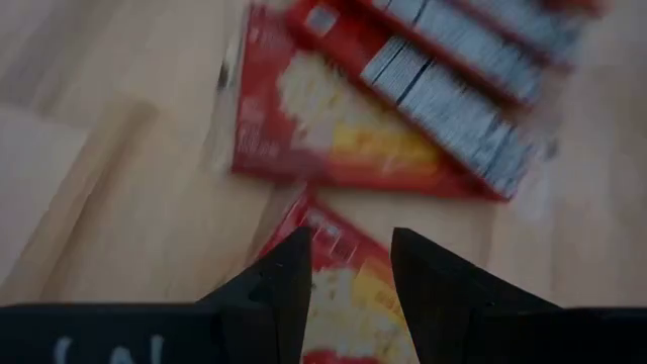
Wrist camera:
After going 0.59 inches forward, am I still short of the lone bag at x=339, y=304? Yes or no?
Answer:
Yes
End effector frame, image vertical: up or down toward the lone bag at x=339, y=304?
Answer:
Down
